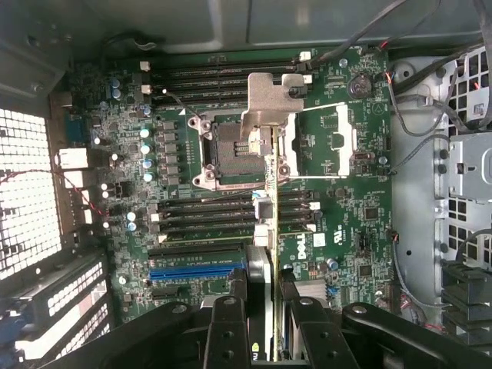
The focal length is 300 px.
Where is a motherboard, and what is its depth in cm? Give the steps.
Location: (180, 177)
Edge pixels: (91, 191), (388, 176)
Span in pixels = √((388 − 91)² + (191 − 176)²) = 297 px
Real span ≈ 28.7 cm
Depth = focal length × real span / span in pixels = 300 × 28.7 / 297 = 29.0 cm
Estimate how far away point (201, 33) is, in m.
0.251
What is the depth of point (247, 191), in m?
0.288
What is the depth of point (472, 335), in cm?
24.0
